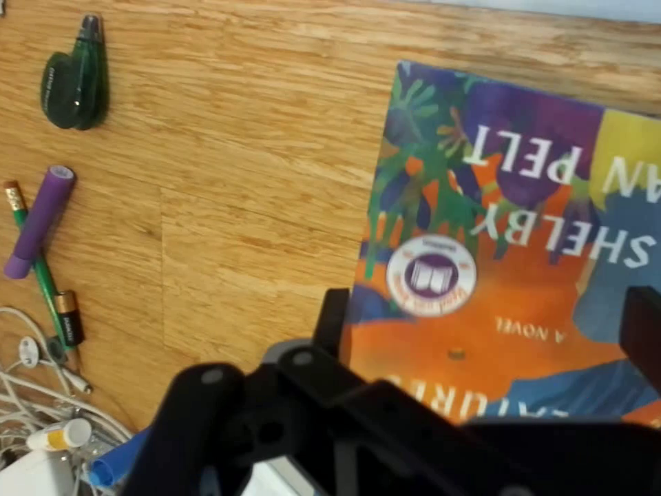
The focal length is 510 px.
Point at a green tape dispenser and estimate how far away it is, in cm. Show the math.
Position in the image: (74, 91)
Edge pixels: (43, 72), (107, 72)
Apparent span = 107 - 43 = 64 px
True span ≈ 4.6 cm
Distance = focal length * true span / apparent span = 510 * 4.6 / 64 = 36.7 cm
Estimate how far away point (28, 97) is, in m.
0.409
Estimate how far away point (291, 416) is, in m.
0.114
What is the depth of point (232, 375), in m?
0.108
